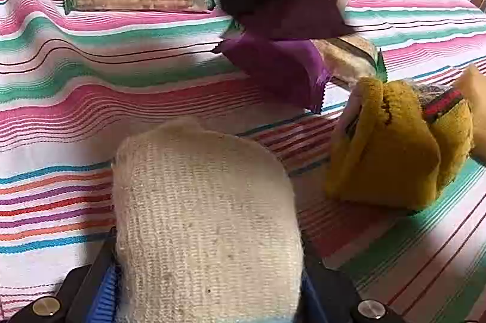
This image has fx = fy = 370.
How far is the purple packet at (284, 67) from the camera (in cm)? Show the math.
Physical span ≈ 6.4 cm
Edges: (218, 44), (326, 82)
Span in pixels = √((326 − 218)² + (82 − 44)²) = 114 px
Distance = focal length × physical span / span in pixels = 370 × 6.4 / 114 = 20.8 cm
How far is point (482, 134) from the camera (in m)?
0.193
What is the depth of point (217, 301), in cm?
8.7
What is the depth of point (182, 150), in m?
0.110
